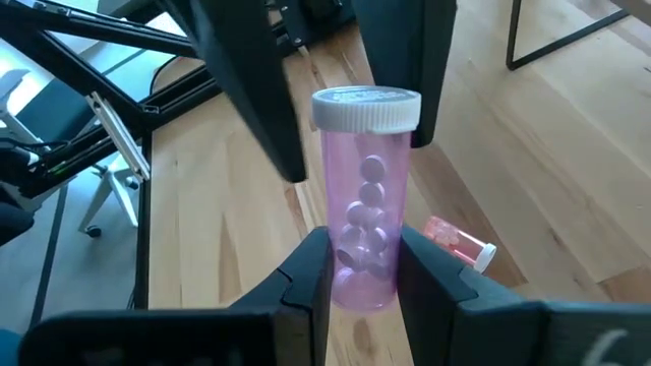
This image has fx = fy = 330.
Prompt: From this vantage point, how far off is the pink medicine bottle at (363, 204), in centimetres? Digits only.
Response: 8.3

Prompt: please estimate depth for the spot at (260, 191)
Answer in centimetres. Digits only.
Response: 42.6

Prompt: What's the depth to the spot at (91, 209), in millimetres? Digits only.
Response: 1726

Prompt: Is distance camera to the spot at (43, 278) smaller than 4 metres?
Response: Yep.

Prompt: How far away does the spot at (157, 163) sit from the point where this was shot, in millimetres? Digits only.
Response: 530

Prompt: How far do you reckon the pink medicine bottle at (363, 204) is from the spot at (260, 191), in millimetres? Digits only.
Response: 357

